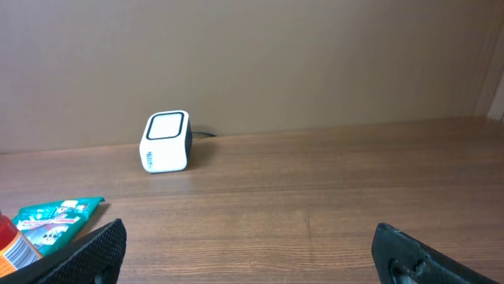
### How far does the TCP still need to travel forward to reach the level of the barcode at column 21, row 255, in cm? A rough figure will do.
8 cm

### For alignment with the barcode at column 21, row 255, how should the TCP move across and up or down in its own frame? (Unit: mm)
Left by 190 mm, down by 103 mm

